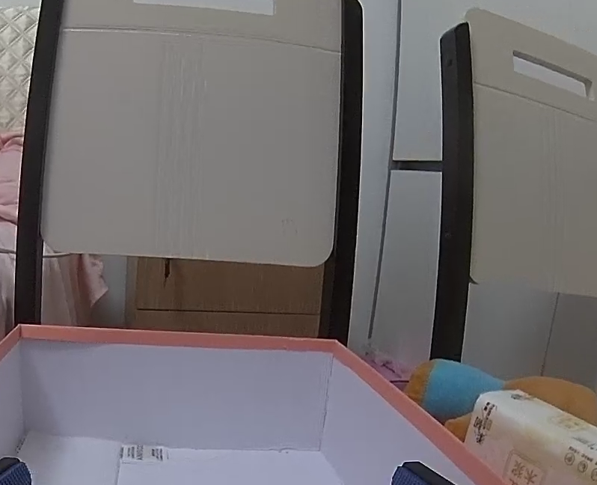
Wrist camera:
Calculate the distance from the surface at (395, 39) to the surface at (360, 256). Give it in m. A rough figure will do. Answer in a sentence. Between the surface at (395, 39) and the surface at (360, 256), the distance is 0.6 meters.
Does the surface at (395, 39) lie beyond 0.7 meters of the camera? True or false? True
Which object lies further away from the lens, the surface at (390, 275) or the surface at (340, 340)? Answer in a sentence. Given the surface at (390, 275) and the surface at (340, 340), the farther one from the lens is the surface at (390, 275).
